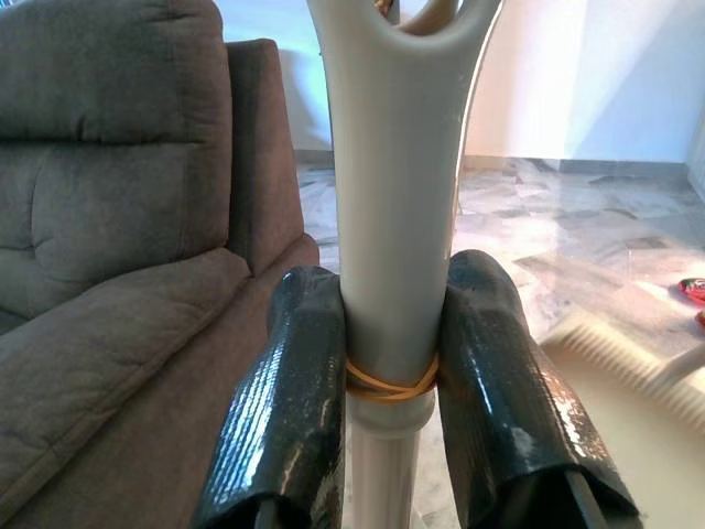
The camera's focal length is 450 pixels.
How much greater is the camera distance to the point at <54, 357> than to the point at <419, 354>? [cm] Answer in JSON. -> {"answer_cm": 43.9}
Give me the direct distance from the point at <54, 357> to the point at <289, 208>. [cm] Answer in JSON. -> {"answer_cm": 46.8}
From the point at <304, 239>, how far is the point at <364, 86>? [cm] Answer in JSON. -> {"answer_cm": 88.1}
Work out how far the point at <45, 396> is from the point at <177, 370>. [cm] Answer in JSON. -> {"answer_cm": 16.5}
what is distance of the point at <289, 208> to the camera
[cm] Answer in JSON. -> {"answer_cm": 87.5}
